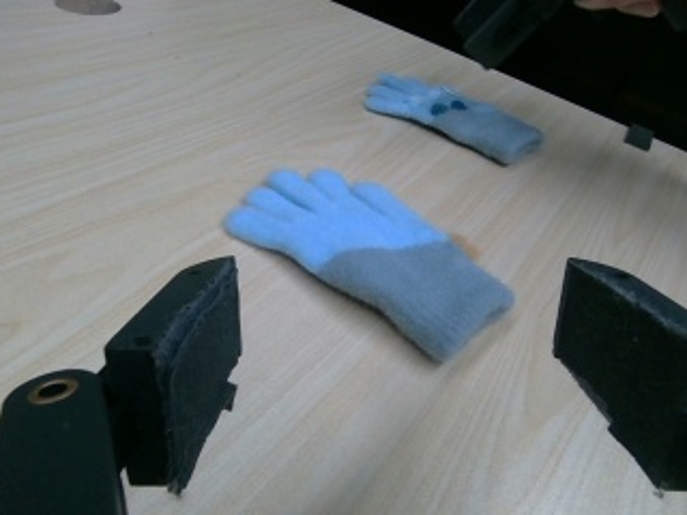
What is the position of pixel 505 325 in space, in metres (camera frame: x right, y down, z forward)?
(0.073, 0.030, 0.207)

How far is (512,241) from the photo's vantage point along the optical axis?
254mm

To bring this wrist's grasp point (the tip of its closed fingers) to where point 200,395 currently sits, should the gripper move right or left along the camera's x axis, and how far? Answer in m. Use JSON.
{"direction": "left", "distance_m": 0.038}

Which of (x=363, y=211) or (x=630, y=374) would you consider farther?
(x=363, y=211)

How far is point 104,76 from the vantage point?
309mm

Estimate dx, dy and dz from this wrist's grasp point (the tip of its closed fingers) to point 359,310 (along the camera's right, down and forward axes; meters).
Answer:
(-0.007, 0.016, 0.087)

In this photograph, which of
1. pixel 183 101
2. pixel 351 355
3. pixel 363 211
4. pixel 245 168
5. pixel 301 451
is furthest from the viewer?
pixel 183 101

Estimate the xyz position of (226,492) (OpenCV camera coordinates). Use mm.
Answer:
(-35, 70, 138)

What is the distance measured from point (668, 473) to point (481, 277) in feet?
0.444

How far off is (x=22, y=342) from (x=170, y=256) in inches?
2.45

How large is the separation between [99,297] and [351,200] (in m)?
0.123

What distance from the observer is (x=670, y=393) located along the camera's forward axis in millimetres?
69

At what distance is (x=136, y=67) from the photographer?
0.328 m

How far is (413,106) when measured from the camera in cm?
33.7

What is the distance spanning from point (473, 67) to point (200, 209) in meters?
0.341

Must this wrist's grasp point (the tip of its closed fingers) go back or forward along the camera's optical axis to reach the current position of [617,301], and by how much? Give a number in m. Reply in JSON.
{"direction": "back", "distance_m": 0.032}

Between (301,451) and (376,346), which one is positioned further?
(376,346)

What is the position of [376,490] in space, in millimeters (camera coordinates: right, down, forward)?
(11, 73, 145)

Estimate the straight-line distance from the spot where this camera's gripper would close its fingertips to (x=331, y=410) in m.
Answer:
0.072

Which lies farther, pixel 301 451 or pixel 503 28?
pixel 503 28

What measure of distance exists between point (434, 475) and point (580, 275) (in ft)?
0.308

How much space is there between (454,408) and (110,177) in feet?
0.643

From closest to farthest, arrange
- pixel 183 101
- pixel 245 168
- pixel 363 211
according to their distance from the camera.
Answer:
pixel 363 211
pixel 245 168
pixel 183 101

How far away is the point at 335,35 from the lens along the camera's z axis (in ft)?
1.470

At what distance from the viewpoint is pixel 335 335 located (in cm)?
18.7

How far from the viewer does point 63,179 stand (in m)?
0.228

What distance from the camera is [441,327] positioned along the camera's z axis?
177mm
